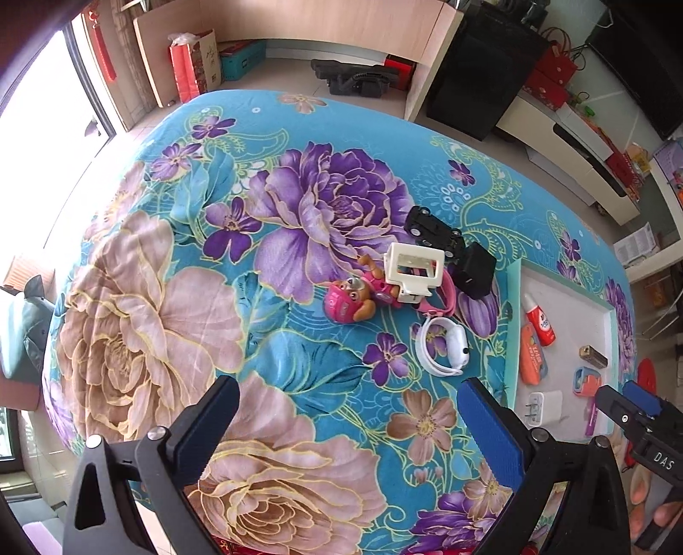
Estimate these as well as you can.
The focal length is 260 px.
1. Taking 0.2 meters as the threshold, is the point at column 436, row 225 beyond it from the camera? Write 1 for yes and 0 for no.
1
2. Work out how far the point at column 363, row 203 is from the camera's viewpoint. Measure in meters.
Roughly 0.283 meters from the viewpoint.
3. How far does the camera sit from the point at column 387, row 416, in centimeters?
Its depth is about 22.2 centimeters.
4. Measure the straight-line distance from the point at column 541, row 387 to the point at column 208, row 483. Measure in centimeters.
~39.3 centimeters
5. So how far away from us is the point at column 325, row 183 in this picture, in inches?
Its depth is about 11.1 inches.
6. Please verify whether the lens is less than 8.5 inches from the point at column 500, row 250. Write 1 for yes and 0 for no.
0
